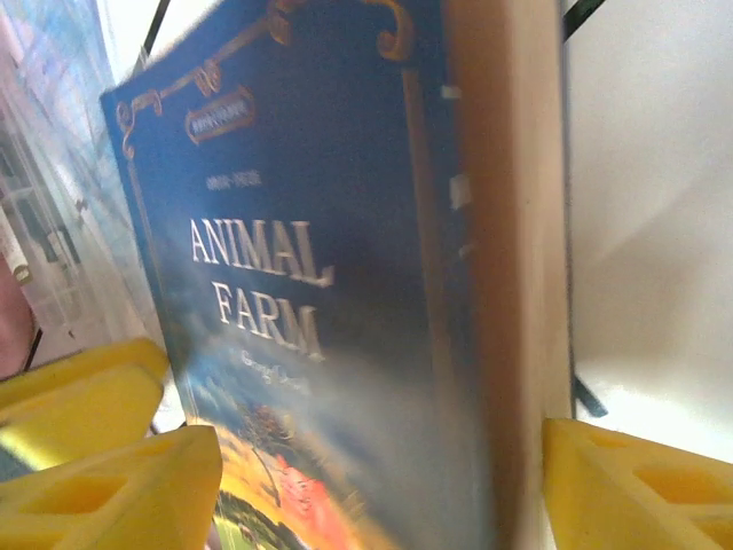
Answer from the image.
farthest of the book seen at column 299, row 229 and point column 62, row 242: Point column 62, row 242.
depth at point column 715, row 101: 8.1cm.
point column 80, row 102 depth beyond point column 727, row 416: 8.2cm.
